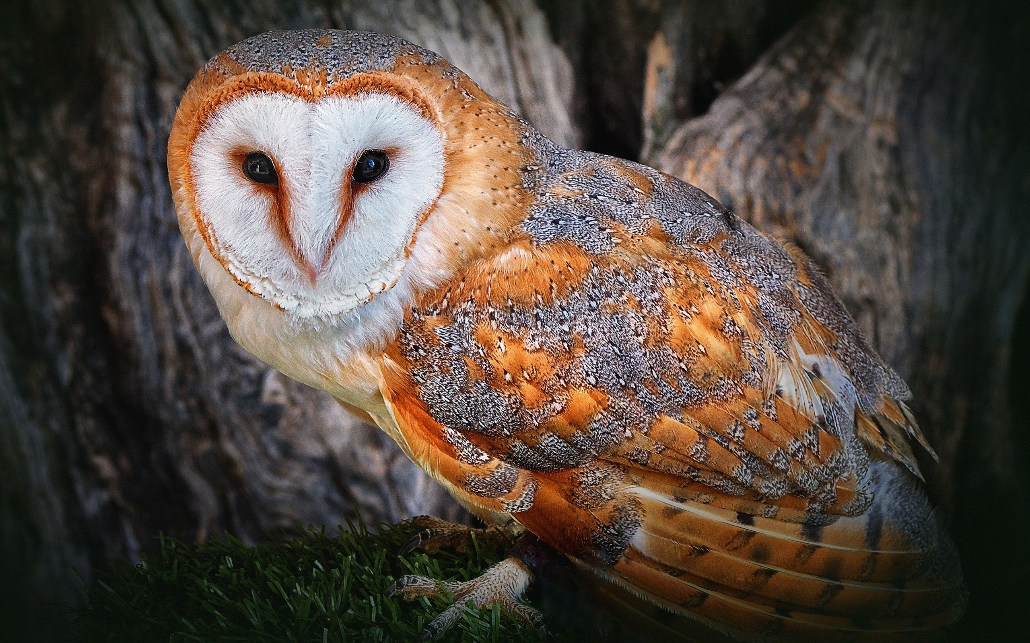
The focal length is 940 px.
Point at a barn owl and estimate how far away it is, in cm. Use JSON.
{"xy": [557, 345], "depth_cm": 29.5}
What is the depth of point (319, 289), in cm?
29.7
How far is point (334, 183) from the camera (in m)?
0.27
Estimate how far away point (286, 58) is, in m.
0.28
